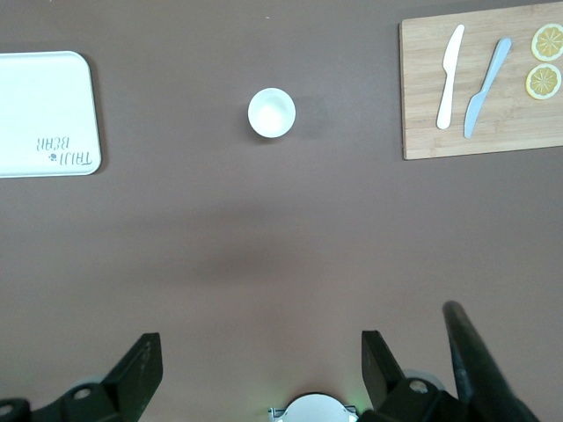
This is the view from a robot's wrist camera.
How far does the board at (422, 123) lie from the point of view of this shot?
0.608 m.
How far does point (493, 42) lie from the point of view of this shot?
0.582 m.
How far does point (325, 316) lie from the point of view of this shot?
0.695 m.
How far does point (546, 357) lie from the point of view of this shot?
0.702 m.
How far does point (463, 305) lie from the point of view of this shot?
0.684 m.
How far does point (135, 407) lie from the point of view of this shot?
0.123 m.
